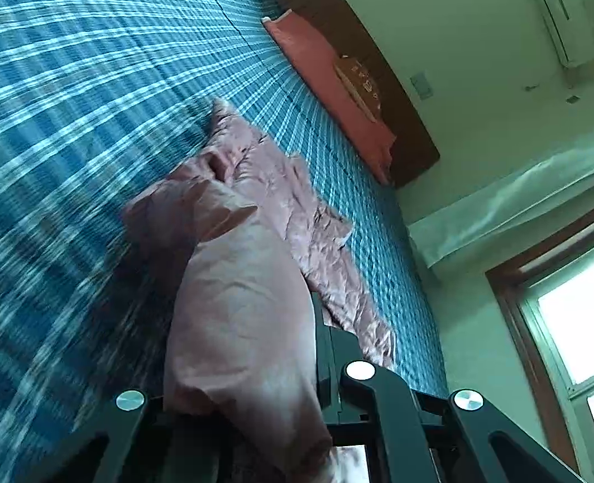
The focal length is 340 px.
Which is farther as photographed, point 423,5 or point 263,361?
point 423,5

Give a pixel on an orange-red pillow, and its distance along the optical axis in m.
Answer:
[329, 80], 1.475 m

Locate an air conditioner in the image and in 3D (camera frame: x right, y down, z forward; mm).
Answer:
(557, 3), at (1608, -1427, 1260)

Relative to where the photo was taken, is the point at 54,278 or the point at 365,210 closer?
the point at 54,278

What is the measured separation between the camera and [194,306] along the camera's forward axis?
0.083 metres

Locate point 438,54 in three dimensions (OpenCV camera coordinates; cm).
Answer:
(87.4, -114.0, 176.6)

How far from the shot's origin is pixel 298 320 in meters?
0.090

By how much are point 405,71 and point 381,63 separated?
0.185 m

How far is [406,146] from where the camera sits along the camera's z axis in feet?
6.724

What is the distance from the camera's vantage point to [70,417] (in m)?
0.151

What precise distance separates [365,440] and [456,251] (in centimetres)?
137.9

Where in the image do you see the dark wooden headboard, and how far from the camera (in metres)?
[389,92], 1.874 metres

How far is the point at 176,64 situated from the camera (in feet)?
1.474

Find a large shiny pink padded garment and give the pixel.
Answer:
[256, 204]

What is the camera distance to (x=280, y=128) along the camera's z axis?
762 mm

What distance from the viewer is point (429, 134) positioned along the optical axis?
207.5cm

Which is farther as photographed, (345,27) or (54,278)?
(345,27)

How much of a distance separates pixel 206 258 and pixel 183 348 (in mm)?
29

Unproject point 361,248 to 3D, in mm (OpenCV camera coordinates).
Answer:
(161, 19, 853)

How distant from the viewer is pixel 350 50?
1728 mm

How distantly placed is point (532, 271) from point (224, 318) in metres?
1.481
